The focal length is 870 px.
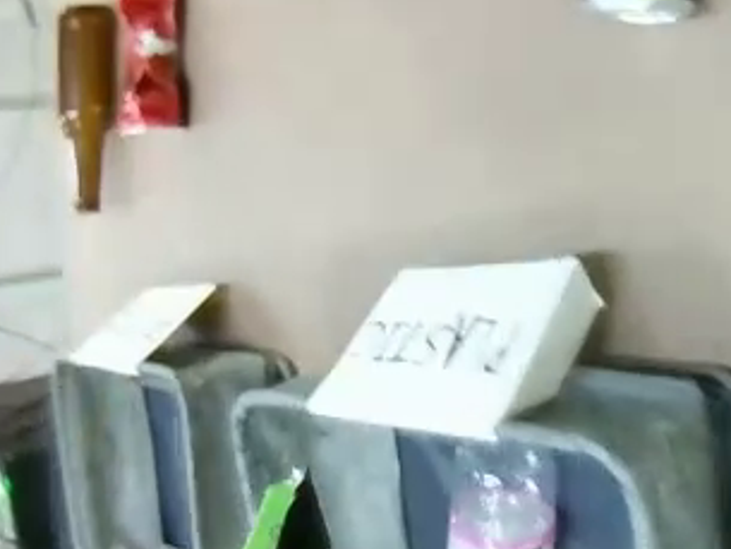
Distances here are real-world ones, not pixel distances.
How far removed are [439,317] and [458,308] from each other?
0.036 feet

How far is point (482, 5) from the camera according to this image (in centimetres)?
46.4

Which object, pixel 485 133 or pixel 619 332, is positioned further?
pixel 485 133

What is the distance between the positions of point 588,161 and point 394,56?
0.505 ft

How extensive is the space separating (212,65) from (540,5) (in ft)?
1.045

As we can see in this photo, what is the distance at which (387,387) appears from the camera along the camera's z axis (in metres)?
0.420

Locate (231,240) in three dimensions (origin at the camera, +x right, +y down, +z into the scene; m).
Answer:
(-0.105, -0.026, 0.678)

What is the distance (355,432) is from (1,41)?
2.746 m

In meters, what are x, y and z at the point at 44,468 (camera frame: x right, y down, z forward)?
(-0.710, 0.413, 1.800)

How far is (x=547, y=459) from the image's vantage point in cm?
44.9

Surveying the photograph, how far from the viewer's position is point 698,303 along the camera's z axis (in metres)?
0.387

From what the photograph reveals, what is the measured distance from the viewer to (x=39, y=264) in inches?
104.99

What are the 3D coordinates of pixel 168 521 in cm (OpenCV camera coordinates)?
(-19.3, 23.2, 80.5)

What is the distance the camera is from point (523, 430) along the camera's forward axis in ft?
1.132

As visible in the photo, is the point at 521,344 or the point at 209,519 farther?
the point at 209,519

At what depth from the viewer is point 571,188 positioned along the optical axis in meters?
0.435

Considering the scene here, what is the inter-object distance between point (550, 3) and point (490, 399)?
20.7 cm

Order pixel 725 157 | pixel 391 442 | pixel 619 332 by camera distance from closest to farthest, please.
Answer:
pixel 725 157
pixel 619 332
pixel 391 442

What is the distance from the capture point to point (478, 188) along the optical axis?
482 millimetres

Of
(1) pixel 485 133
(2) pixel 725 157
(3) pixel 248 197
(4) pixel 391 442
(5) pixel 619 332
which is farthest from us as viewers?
(3) pixel 248 197

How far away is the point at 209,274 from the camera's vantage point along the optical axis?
0.706 meters

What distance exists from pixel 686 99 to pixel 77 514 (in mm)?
671
